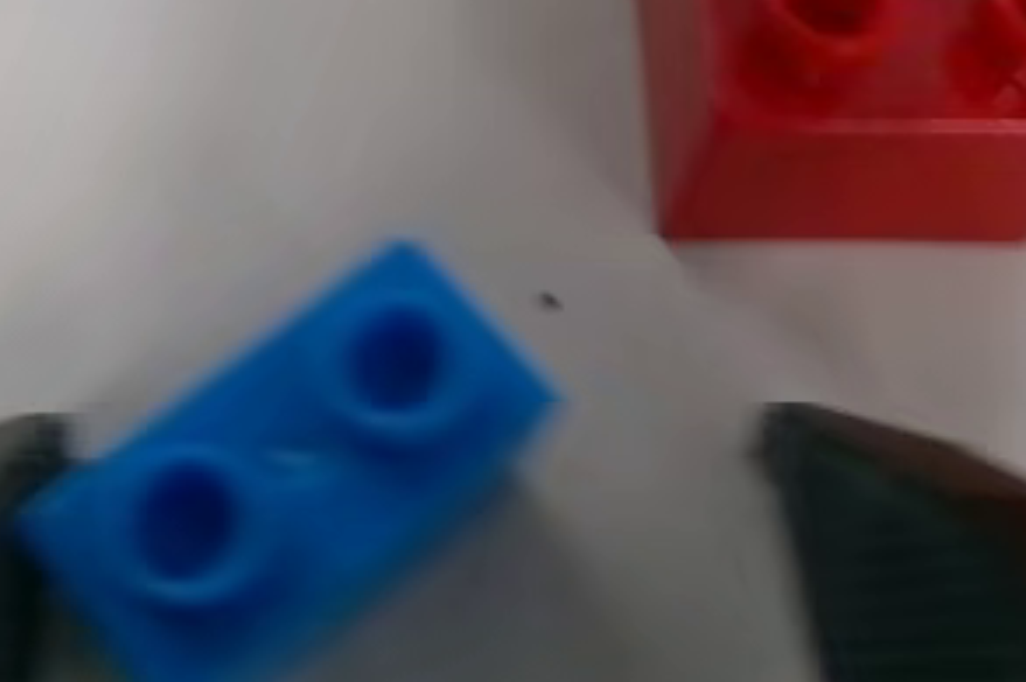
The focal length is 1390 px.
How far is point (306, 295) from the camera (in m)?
0.112
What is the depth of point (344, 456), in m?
0.090
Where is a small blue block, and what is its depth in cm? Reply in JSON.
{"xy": [288, 477], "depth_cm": 8.9}
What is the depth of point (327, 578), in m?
0.087
